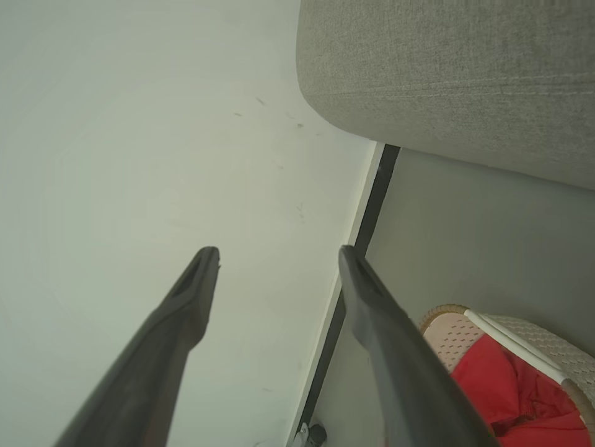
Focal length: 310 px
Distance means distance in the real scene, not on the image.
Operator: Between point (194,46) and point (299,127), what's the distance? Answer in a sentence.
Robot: Measured point to point, point (194,46) and point (299,127) are 235 millimeters apart.
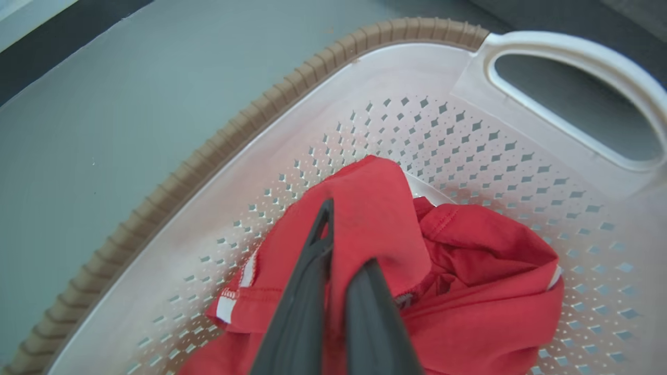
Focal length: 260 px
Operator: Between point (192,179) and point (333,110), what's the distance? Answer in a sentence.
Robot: Measured point to point, point (192,179) and point (333,110) are 93 millimeters apart.
